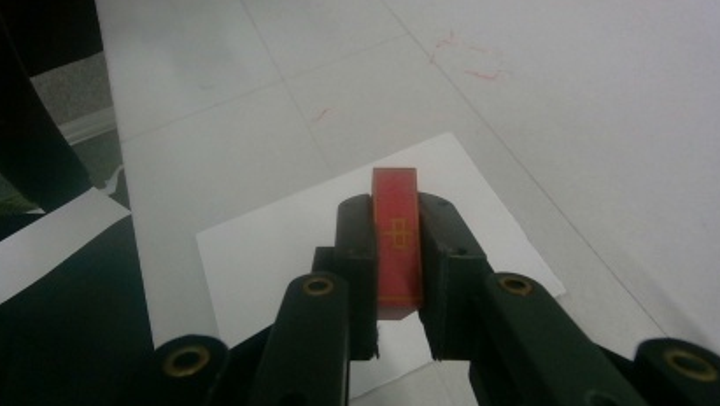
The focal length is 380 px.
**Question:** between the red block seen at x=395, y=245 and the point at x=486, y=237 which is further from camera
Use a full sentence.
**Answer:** Of the red block seen at x=395, y=245 and the point at x=486, y=237, the one farther from the camera is the point at x=486, y=237.

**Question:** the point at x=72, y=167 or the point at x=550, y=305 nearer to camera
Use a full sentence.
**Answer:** Of the point at x=550, y=305 and the point at x=72, y=167, the one nearer the lens is the point at x=550, y=305.

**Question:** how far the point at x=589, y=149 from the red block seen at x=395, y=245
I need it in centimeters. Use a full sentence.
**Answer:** The distance separating the point at x=589, y=149 and the red block seen at x=395, y=245 is roughly 16.5 centimetres.

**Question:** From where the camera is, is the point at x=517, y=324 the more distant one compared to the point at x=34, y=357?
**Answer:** no

